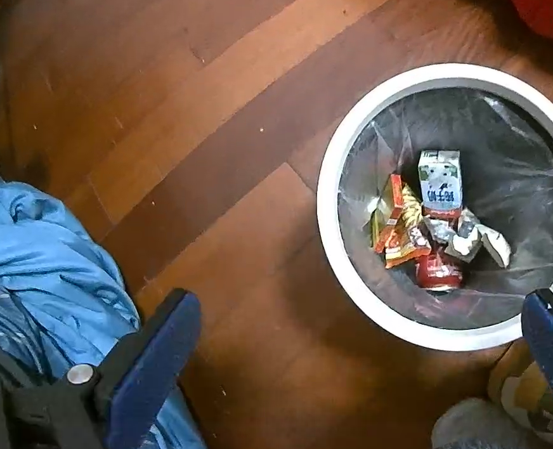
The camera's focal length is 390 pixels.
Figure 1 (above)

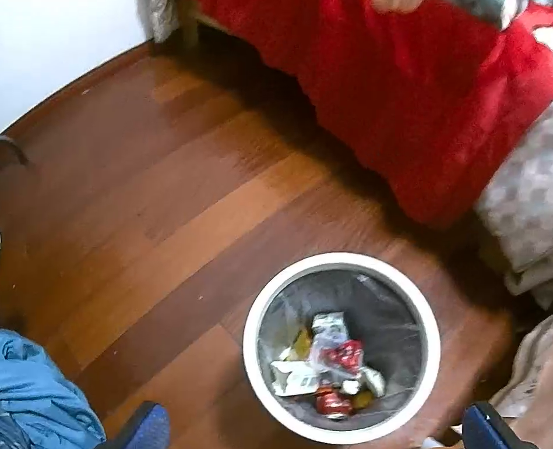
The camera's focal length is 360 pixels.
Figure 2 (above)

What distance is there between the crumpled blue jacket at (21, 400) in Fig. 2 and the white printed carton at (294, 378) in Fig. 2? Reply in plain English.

The Euclidean distance from the crumpled blue jacket at (21, 400) in Fig. 2 to the white printed carton at (294, 378) in Fig. 2 measures 0.44 metres.

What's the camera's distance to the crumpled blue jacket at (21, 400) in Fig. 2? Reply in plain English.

Along the camera's viewing axis, the crumpled blue jacket at (21, 400) in Fig. 2 is 0.40 metres out.

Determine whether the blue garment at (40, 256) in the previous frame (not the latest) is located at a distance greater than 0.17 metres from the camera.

yes

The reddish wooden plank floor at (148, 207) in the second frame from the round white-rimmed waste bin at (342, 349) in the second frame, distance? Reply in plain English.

The 3D distance between the reddish wooden plank floor at (148, 207) in the second frame and the round white-rimmed waste bin at (342, 349) in the second frame comes to 0.58 metres.

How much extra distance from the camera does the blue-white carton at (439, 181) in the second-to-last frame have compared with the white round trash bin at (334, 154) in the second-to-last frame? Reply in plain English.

Depth-wise, the blue-white carton at (439, 181) in the second-to-last frame exceeds the white round trash bin at (334, 154) in the second-to-last frame by 0.11 metres.

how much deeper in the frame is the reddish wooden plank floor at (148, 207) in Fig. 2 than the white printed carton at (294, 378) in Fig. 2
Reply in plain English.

How much farther the reddish wooden plank floor at (148, 207) in Fig. 2 is than the white printed carton at (294, 378) in Fig. 2 from the camera: 0.36 metres.

